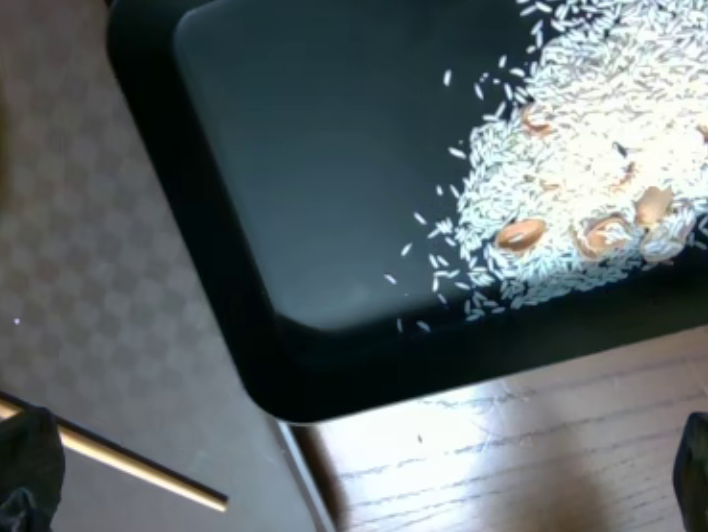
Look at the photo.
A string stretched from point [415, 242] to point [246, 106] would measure 9.4 cm.
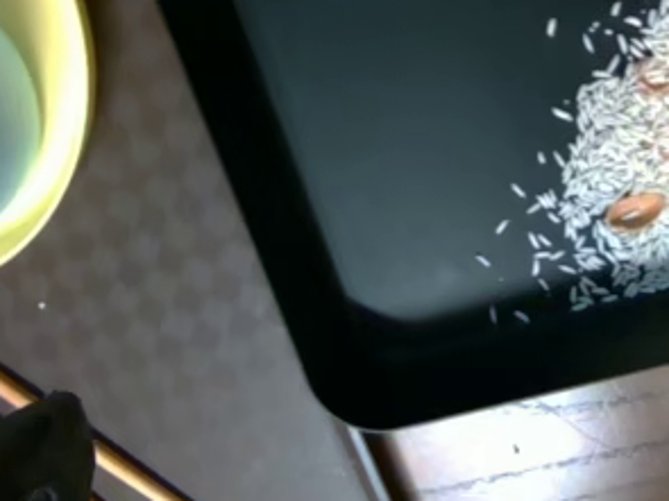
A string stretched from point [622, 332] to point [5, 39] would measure 25.1 cm.
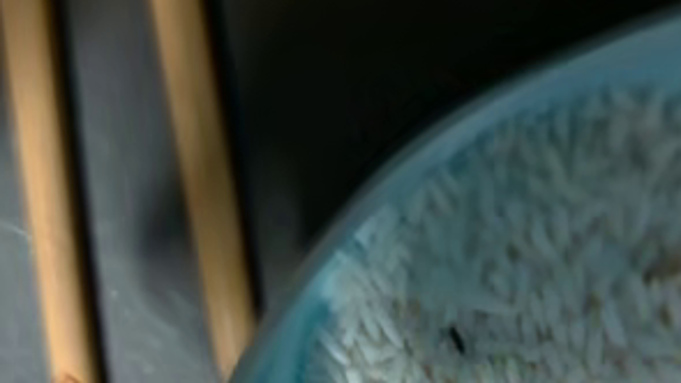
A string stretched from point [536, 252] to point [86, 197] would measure 6.9 cm.
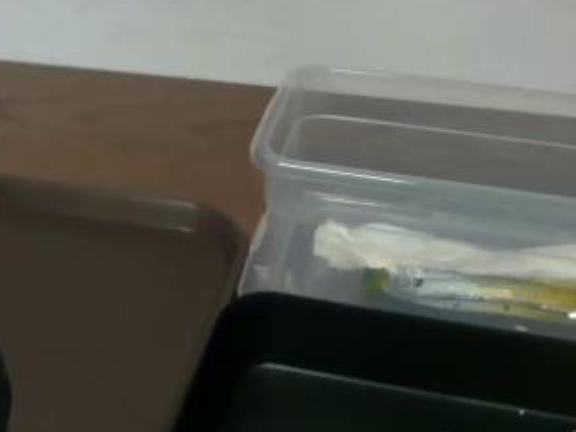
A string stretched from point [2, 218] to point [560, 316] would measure 34.6 cm.
